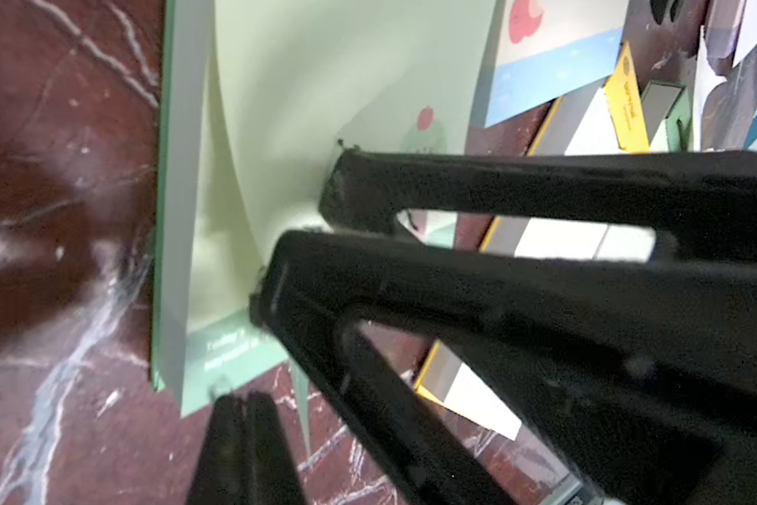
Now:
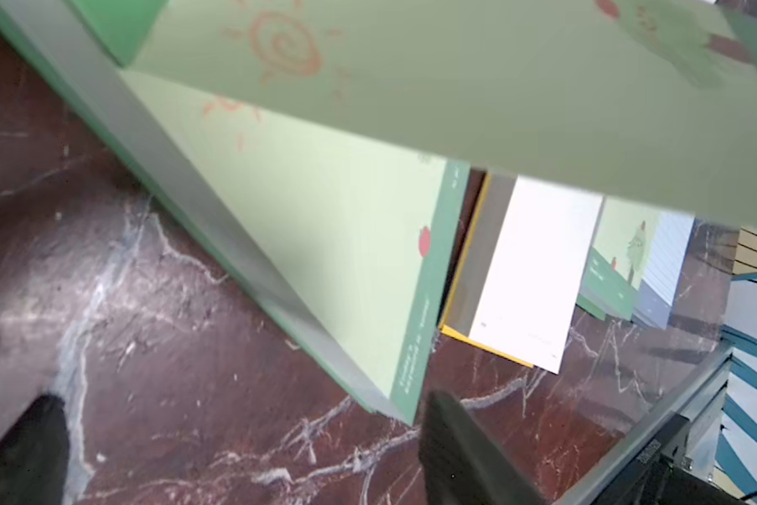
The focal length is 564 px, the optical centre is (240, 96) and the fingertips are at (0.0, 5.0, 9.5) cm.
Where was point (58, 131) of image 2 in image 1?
[75, 159]
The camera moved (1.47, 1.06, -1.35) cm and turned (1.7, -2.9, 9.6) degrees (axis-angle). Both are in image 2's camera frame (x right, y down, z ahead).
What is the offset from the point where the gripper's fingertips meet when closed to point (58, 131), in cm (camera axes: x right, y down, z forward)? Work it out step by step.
In image 1: (75, 159)
Lens distortion: small
With the camera's turn undone = (75, 159) rotated by (-1.7, 2.9, -9.6) degrees = (119, 199)
Parallax in y = 199 - 131 = 68 px
Pixels from centre = 199 - 96 = 103 px
Depth = (focal length × move down - pixels from centre × move ahead) / parallax = (564 × 1.06 - 103 × (-1.35)) / 68 = (597.84 - (-139.05)) / 68 = 736.89 / 68 = 10.8 cm
Right of the camera = (x - centre x) × depth / focal length = (58 - 240) × 10.8 / 564 = -3.5 cm
Down from the camera = (y - centre y) × depth / focal length = (131 - 96) × 10.8 / 564 = 0.7 cm
Offset = (right, down, depth) - fingertips = (-3.5, 0.7, 10.8) - (0.0, 5.0, 9.5) = (-3.5, -4.3, 1.3) cm
Would closing now pinch that exact spot? no
